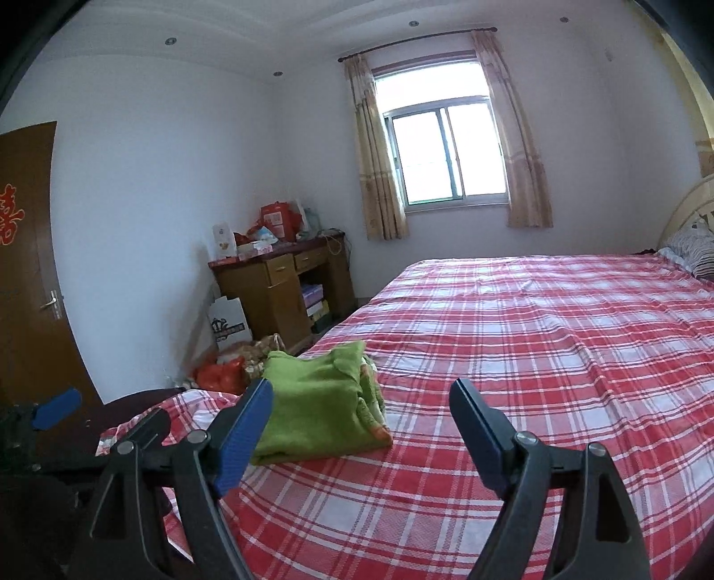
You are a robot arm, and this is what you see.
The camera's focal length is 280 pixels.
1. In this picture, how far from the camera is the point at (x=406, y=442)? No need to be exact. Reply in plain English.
Looks like 336 millimetres.
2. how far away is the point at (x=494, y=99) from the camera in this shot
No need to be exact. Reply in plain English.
Depth: 1583 millimetres.
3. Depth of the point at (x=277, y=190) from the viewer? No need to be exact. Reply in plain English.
Looks like 2508 millimetres.
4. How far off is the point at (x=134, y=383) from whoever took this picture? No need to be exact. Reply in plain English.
Close to 1229 millimetres.
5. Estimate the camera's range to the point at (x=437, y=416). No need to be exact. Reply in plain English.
375 millimetres or so.
